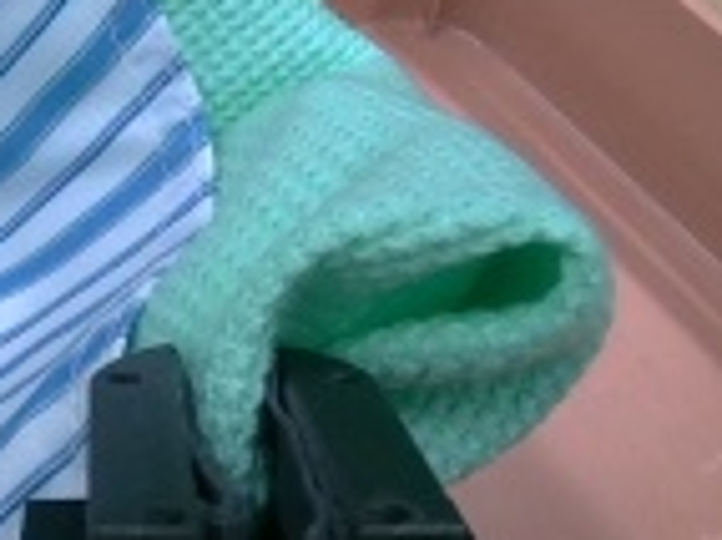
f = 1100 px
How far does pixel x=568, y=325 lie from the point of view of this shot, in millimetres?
I'd say 113 mm.
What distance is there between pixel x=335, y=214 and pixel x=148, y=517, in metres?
0.036 m or so.
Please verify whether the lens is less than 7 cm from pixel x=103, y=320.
No
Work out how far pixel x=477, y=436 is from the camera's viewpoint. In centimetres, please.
Approximately 11.8 cm.
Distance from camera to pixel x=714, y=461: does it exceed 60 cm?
No
